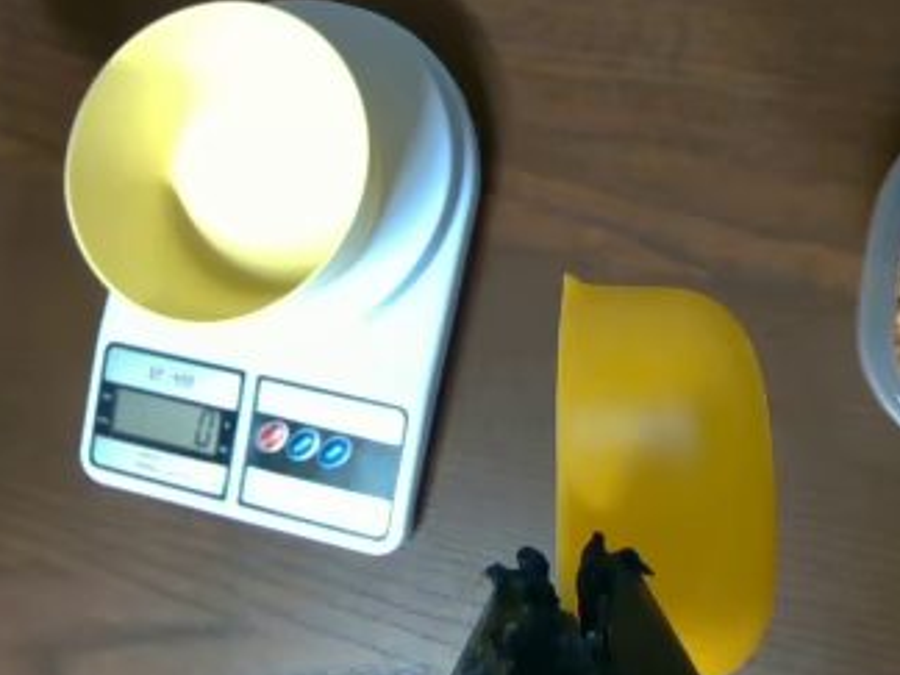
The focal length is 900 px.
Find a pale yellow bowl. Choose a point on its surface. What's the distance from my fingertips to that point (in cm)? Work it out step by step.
Where the fingertips would meet: pixel (539, 643), depth ≈ 9.5 cm
Pale yellow bowl: pixel (220, 140), depth ≈ 36.7 cm
Forward = object depth − fingertip depth = 36.7 − 9.5 = 27.2 cm
Right of the fingertips ≈ -13.1 cm
Down from the fingertips ≈ -10.5 cm
Distance = √(forward² + right² + down²) = √(27.2² + (-13.1)² + (-10.5)²) = 32.0 cm
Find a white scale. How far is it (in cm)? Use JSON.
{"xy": [256, 412], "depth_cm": 37.6}
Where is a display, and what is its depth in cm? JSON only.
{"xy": [156, 418], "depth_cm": 38.6}
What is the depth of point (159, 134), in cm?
36.1
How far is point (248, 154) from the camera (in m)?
0.37
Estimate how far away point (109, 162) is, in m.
0.35
